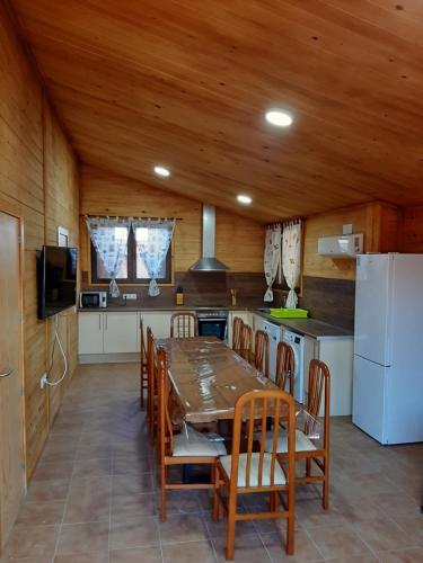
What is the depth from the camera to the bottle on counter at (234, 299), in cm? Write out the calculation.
Edges: (233, 289), (233, 307)
Real span parallel to the image plane: about 29.3 cm
Span in the image = 307 - 289 = 18 px
Focal length: about 430 px
Depth = focal length * real span / span in the image = 430 * 29.3 / 18 = 699.9 cm
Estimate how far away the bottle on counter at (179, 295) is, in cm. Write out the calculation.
Edges: (179, 285), (179, 306)
Real span parallel to the image plane: about 32.6 cm
Span in the image = 306 - 285 = 21 px
Depth = focal length * real span / span in the image = 430 * 32.6 / 21 = 667.5 cm
